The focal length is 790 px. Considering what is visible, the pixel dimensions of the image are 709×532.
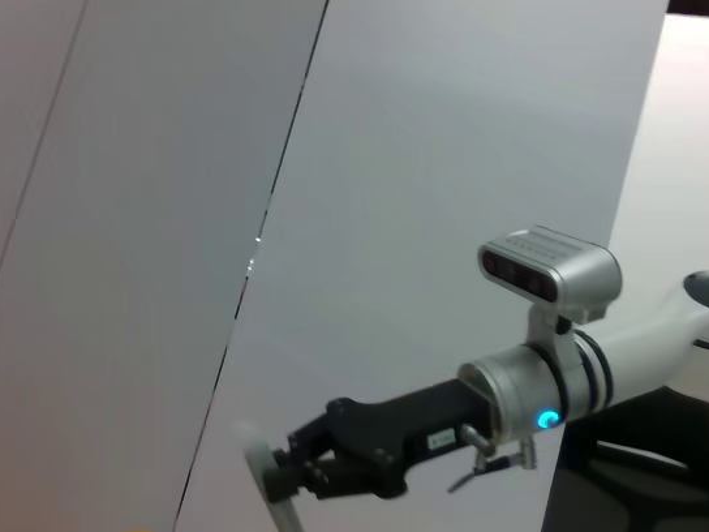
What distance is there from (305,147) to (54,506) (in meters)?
0.500

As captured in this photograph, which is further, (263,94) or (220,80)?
(263,94)

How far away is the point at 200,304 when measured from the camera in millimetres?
865

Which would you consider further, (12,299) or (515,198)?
(515,198)

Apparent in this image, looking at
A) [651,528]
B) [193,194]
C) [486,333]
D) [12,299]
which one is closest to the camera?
[12,299]

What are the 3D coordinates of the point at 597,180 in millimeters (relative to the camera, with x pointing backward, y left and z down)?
(-908, -274, -96)

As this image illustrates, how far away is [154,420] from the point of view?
32.60 inches

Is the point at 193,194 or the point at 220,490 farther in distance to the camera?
the point at 220,490

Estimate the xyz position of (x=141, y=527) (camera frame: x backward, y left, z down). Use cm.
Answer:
(-84.8, 22.9, 28.1)

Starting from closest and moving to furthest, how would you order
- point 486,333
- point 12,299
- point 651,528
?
point 12,299
point 486,333
point 651,528

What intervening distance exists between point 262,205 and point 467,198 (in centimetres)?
24.5

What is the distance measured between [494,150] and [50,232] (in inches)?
20.52

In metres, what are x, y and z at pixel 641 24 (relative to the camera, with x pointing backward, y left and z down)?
(-0.930, -0.328, -0.276)

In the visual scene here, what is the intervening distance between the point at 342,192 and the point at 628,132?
1.095 feet

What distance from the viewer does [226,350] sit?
0.950 meters

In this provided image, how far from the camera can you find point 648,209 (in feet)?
7.881

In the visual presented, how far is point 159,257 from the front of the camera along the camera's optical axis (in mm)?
770

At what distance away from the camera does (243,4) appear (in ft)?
2.720

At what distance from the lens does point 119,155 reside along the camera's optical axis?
681mm

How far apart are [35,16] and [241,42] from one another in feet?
0.983

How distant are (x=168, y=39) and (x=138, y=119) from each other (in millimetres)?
81

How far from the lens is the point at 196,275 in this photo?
0.844 metres

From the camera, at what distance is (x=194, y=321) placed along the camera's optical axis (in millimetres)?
863
